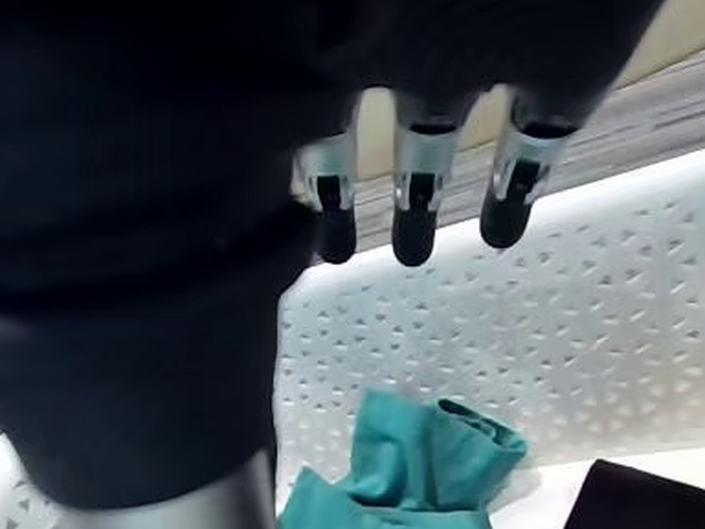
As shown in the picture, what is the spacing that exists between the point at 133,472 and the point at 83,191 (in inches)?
1.18

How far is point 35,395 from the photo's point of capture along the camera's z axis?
54 millimetres

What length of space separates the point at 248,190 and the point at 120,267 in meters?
0.012

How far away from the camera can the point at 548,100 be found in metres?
0.089

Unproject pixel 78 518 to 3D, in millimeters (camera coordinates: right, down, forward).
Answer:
(-31, 29, 63)

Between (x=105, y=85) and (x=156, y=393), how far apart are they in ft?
0.091

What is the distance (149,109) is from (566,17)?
0.147 feet

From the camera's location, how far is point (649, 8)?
0.066 m

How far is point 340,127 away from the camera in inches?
2.70

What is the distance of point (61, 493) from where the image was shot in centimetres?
6.3

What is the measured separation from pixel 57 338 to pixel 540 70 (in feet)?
0.207

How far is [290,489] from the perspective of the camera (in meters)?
0.267

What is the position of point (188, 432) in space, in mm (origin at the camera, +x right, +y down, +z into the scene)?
(-17, 17, 57)

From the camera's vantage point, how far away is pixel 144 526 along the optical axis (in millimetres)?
60

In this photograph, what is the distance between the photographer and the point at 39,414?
2.17 inches

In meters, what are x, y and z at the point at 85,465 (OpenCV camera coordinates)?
(-0.027, 0.021, 0.058)

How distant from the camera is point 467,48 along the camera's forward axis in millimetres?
65

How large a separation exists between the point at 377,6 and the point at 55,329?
41mm
